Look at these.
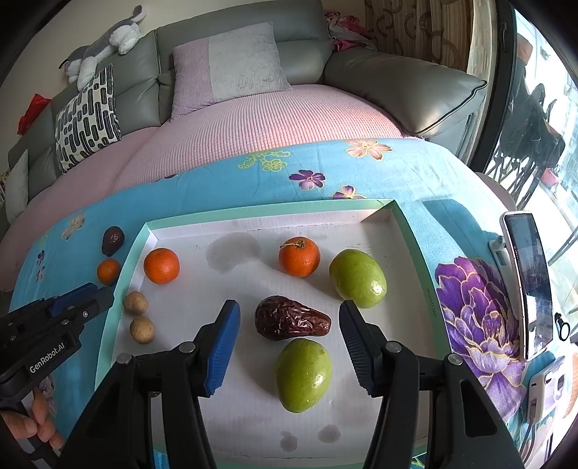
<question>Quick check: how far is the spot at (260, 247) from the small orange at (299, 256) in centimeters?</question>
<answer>5.8 cm</answer>
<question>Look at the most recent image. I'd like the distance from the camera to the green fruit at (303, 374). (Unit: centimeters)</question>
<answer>11.9 cm</answer>
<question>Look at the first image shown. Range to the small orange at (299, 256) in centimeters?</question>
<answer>18.1 cm</answer>
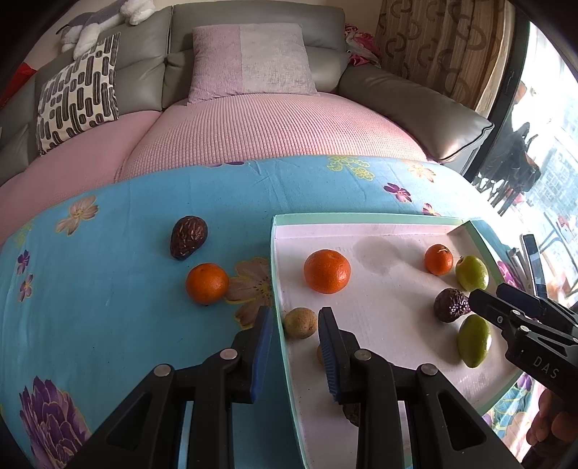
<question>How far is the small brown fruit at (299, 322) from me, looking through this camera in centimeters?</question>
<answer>15.2 cm</answer>
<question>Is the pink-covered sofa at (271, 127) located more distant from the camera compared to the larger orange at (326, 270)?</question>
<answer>Yes</answer>
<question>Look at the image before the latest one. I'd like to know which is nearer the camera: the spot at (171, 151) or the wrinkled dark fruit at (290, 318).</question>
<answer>The wrinkled dark fruit at (290, 318)</answer>
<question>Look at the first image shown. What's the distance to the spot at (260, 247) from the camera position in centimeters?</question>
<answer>22.4 cm</answer>
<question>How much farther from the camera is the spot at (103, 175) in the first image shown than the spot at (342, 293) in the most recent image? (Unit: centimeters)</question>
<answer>26.4 cm</answer>
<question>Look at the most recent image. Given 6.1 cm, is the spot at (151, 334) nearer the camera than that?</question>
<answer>No</answer>
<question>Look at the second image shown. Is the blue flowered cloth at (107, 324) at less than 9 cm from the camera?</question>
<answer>No</answer>
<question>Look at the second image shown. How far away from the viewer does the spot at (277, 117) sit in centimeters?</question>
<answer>41.0 cm</answer>
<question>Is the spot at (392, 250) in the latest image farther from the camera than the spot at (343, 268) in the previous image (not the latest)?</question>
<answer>Yes</answer>
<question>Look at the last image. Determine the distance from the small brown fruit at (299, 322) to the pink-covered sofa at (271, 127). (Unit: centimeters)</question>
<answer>38.3 cm</answer>
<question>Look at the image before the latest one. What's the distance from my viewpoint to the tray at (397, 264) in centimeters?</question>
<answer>19.5 cm</answer>
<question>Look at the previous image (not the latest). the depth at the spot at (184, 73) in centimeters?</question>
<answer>51.6 cm</answer>
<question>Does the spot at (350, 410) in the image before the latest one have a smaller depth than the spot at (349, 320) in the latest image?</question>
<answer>Yes</answer>
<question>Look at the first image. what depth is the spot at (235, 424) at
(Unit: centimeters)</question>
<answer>12.6 cm</answer>
